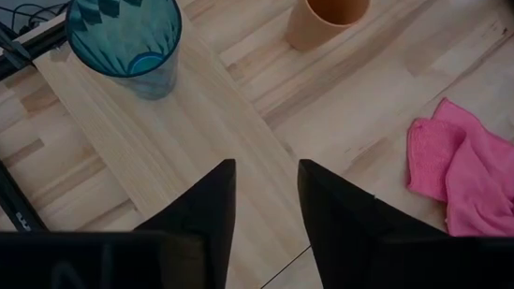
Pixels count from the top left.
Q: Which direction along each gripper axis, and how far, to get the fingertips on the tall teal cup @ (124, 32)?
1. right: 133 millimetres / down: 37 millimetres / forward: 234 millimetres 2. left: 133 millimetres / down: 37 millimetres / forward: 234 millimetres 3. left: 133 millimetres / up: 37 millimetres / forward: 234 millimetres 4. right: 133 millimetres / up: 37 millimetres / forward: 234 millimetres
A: 3. left: 133 millimetres / up: 37 millimetres / forward: 234 millimetres
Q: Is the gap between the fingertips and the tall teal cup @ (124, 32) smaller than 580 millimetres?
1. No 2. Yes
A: 2. Yes
